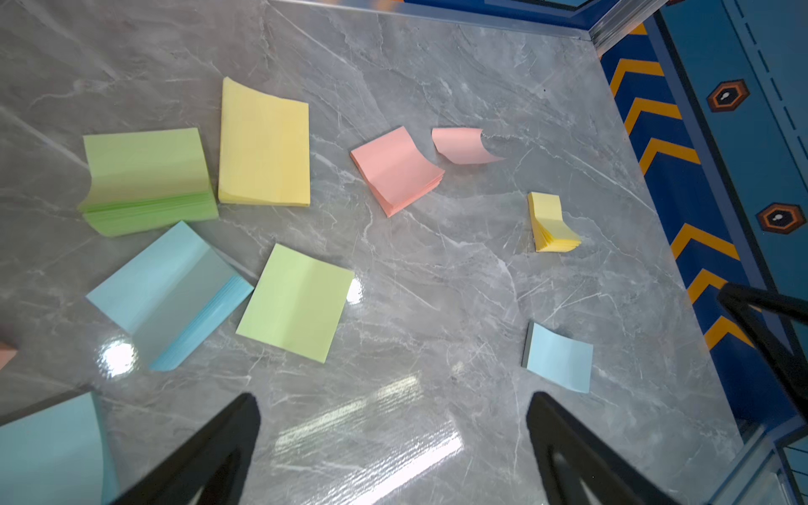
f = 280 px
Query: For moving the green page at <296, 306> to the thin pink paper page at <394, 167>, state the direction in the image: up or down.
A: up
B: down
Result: A
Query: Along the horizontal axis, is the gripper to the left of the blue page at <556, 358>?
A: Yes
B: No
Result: A
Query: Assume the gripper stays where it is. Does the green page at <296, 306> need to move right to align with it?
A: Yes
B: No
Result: A
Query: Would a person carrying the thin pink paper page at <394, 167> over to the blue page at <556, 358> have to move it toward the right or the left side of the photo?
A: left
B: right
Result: B
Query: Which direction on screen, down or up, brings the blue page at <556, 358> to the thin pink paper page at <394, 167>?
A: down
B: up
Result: B
